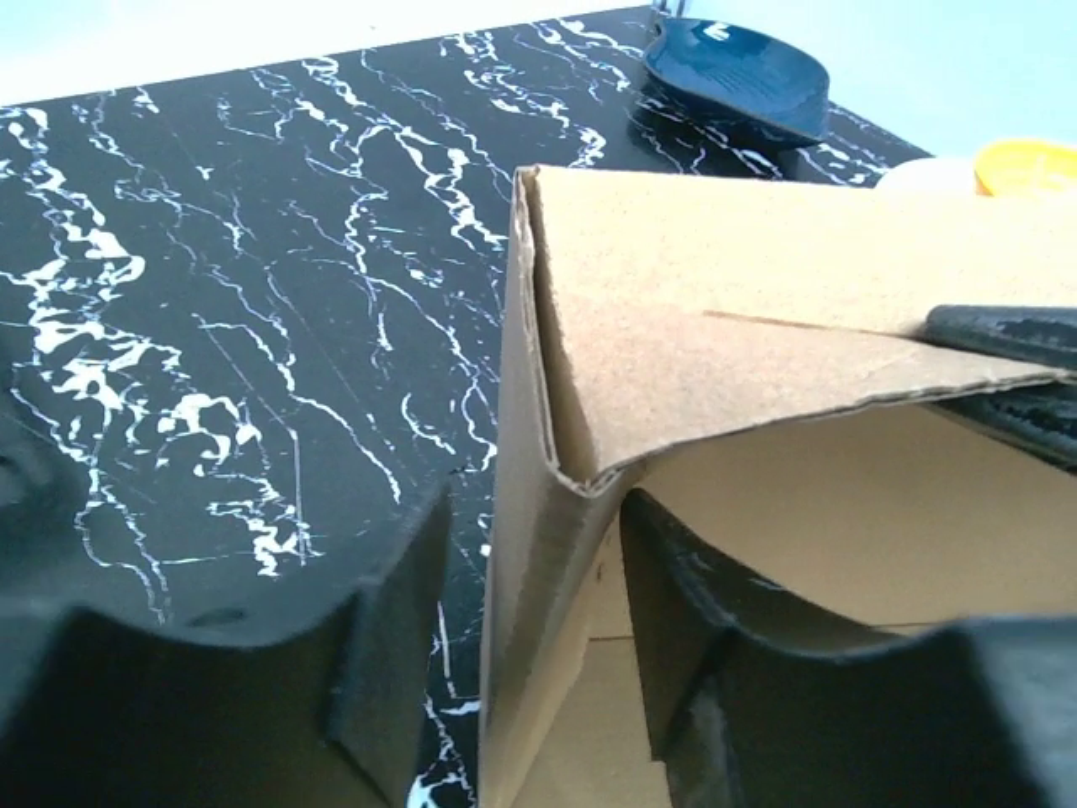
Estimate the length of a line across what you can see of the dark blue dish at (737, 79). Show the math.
Real size: about 15.0 cm
Opposite edges: (646, 54), (826, 114)
Size in pixels = sqrt((826 - 646)^2 + (114 - 54)^2) = 190 px
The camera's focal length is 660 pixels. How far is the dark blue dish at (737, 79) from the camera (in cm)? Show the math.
Depth = focal length * real size / size in pixels = 660 * 15.0 / 190 = 52.1 cm
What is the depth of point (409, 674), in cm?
10.5
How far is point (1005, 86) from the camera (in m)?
0.526
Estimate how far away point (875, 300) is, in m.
0.094
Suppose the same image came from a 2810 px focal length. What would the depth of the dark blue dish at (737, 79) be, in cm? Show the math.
Depth = focal length * real size / size in pixels = 2810 * 15.0 / 190 = 221.8 cm
